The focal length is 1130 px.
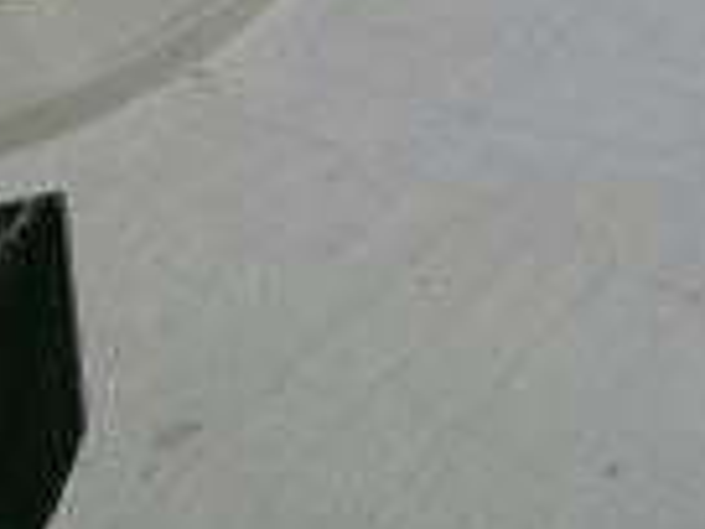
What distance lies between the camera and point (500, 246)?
0.240m

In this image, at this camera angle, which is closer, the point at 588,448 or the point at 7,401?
the point at 7,401

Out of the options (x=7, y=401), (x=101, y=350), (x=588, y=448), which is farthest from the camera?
(x=101, y=350)

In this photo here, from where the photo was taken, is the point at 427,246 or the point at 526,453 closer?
the point at 526,453

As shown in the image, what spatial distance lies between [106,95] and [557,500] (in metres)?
0.197

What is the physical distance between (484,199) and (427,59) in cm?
6.8

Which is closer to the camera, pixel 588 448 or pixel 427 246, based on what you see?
pixel 588 448

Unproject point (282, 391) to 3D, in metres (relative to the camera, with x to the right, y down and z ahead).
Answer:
(-0.014, 0.024, 0.220)

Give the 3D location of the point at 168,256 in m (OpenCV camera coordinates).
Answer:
(-0.043, -0.002, 0.265)

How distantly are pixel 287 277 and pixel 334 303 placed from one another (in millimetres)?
15

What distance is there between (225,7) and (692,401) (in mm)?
204

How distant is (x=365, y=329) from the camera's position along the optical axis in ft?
0.748

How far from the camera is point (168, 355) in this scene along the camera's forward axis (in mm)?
238

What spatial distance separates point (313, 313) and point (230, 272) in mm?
29

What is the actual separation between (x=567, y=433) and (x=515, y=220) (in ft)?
0.206

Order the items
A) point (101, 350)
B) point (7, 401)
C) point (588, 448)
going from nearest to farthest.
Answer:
point (7, 401) → point (588, 448) → point (101, 350)

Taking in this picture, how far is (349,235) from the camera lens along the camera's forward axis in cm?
25.4

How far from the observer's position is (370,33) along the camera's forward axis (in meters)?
0.328

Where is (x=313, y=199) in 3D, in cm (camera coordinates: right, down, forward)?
(-0.9, -1.6, 26.8)

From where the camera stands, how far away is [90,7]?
366 mm

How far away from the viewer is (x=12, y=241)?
0.298ft

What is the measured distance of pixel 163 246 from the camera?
0.881ft

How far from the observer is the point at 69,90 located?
1.060 ft
